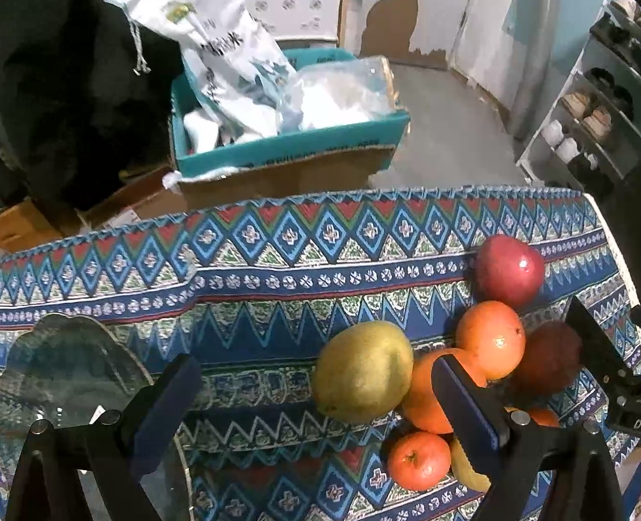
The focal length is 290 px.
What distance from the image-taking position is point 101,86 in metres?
0.316

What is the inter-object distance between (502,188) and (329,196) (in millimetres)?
229

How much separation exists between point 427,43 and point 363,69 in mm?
1409

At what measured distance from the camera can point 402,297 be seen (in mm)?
244

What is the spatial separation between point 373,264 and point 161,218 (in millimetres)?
201

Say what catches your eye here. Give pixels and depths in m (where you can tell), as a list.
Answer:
- yellow-green pear (363, 371): 0.150 m
- teal box (288, 143): 0.361 m
- small tangerine (419, 460): 0.147 m
- shoe rack (601, 109)
- patterned blue tablecloth (269, 285): 0.221 m
- clear glass plate (65, 380)

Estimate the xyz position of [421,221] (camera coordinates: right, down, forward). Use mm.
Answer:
(98, -38, 269)

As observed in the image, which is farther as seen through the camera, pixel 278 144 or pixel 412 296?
pixel 278 144

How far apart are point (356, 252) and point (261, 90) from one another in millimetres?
292

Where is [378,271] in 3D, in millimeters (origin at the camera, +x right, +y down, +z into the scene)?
(50, 9, 249)

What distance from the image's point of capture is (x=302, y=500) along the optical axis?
14.6cm

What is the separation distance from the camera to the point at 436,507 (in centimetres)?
15.5

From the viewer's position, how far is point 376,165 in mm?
473

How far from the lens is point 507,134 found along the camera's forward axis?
1100 mm

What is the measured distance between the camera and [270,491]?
0.145m

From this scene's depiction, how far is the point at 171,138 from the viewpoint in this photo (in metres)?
0.364

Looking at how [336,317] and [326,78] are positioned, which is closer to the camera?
[336,317]

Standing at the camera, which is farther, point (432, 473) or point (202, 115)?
point (202, 115)
